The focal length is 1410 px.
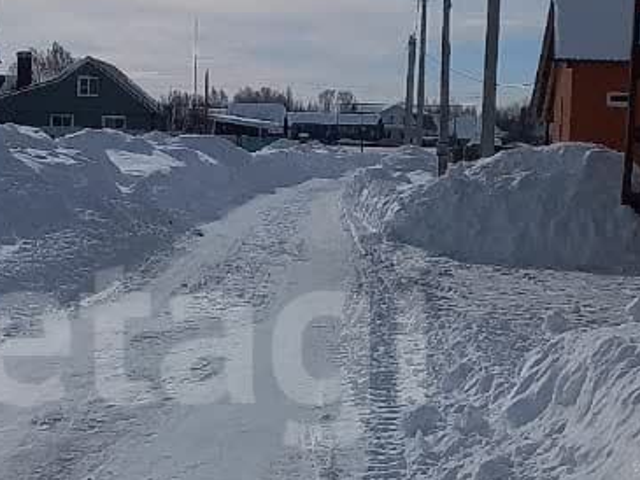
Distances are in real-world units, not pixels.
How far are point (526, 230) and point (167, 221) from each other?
23.9 feet

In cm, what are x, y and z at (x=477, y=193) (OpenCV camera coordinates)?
(255, -74, 2338)

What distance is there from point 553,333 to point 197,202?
23.0 meters

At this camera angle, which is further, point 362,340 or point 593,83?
point 593,83

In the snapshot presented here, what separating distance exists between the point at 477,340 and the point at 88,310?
4490 mm

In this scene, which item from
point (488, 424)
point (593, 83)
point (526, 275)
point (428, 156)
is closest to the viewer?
point (488, 424)

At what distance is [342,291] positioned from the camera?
55.6 feet

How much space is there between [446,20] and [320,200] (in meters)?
6.13

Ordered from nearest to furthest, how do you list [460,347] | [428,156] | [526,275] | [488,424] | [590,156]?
1. [488,424]
2. [460,347]
3. [526,275]
4. [590,156]
5. [428,156]

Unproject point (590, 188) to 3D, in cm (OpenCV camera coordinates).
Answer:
(419, -78, 2258)

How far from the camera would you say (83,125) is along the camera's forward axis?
7985cm

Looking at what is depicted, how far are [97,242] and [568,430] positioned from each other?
46.2 ft

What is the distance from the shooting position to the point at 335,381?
11.3 meters

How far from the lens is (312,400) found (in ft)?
34.4

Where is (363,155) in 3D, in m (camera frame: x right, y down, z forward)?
(2.36, -4.64, 78.79)

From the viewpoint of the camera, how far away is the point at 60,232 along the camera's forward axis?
21725mm

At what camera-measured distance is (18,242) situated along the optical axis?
20.4 meters

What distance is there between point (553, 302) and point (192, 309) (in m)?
4.18

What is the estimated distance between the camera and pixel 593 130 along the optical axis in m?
42.3

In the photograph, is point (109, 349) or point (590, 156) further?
point (590, 156)

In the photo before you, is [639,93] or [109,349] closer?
[109,349]

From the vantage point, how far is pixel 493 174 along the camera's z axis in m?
23.6

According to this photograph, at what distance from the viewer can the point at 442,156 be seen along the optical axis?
3706 cm
